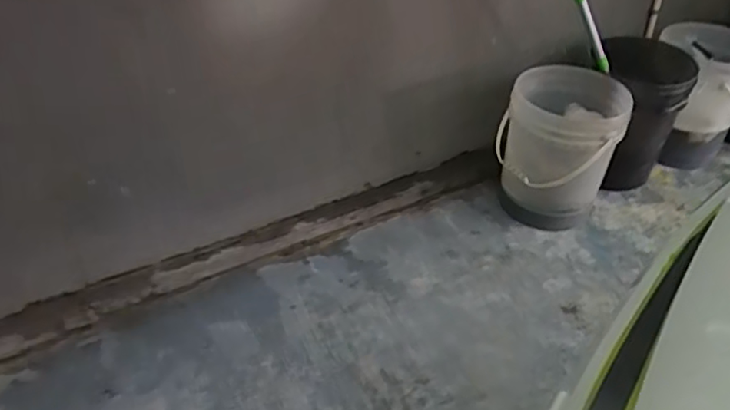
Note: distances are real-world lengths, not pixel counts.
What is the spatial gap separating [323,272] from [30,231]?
2.477 feet

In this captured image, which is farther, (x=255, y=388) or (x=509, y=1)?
(x=509, y=1)

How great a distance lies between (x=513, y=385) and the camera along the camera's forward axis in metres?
1.440

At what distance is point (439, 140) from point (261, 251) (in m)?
0.644

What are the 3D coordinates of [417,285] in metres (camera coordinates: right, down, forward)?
(0.145, 0.221, 1.697)

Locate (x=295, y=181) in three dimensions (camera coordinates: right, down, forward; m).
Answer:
(-0.205, -0.069, 1.819)

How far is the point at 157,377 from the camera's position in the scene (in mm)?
1469

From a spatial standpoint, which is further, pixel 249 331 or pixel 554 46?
pixel 554 46

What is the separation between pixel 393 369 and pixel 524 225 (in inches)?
26.76

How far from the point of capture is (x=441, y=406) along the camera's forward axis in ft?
4.531

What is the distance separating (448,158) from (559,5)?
0.583 metres

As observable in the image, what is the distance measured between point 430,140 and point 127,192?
883 millimetres

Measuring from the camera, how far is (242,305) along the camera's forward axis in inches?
64.03

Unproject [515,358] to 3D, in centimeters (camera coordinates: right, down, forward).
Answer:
(36.9, 37.7, 150.5)

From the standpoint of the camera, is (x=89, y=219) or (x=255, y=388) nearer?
(x=255, y=388)

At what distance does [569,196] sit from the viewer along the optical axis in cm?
172.8

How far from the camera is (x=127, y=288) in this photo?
5.343ft

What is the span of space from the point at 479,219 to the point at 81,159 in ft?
3.705

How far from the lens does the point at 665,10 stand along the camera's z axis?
1998mm

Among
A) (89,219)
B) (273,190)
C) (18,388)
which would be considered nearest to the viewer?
(18,388)

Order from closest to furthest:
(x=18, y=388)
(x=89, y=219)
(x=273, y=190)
(x=18, y=388) → (x=89, y=219) → (x=273, y=190)

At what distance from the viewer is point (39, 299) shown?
1.552 meters

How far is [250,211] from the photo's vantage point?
1.749 m
